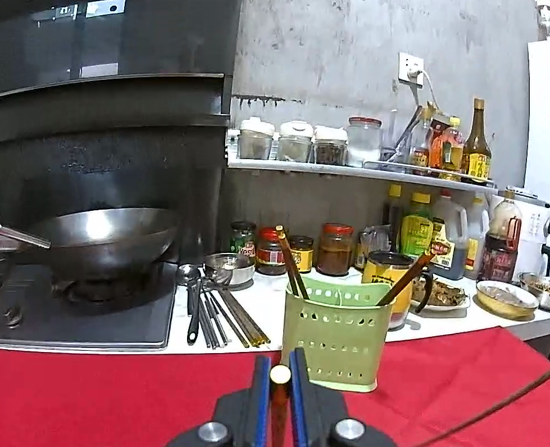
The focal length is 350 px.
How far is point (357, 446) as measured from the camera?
6.4cm

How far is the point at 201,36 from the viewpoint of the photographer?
0.742 meters

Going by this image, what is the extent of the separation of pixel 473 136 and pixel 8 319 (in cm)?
123.0

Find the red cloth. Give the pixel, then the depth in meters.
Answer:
(80, 436), 0.286 meters

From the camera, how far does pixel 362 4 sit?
852 mm

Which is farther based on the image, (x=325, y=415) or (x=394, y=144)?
(x=394, y=144)

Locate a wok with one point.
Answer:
(103, 239)

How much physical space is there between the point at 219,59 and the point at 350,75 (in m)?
0.361

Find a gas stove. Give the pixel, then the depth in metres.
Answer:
(40, 312), 0.546 metres

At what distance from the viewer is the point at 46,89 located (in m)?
0.702

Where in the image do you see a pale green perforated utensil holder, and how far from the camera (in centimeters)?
(335, 335), 41.2 centimeters

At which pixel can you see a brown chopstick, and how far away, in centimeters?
(279, 373), 10.5 centimeters

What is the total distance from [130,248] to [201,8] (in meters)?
0.600

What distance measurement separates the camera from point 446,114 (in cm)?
97.0

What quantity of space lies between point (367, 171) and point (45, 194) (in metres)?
0.822

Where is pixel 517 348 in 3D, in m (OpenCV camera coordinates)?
(0.477, 0.223, 0.523)

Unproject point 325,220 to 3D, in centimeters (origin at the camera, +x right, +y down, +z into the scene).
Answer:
(13.8, -0.9, 95.6)

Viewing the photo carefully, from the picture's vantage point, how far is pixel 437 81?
37.09 inches

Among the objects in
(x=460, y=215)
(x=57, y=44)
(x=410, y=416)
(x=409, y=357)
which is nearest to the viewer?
(x=410, y=416)

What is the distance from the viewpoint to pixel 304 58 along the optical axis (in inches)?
33.81

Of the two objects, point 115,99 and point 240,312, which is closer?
point 240,312

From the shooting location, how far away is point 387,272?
587mm
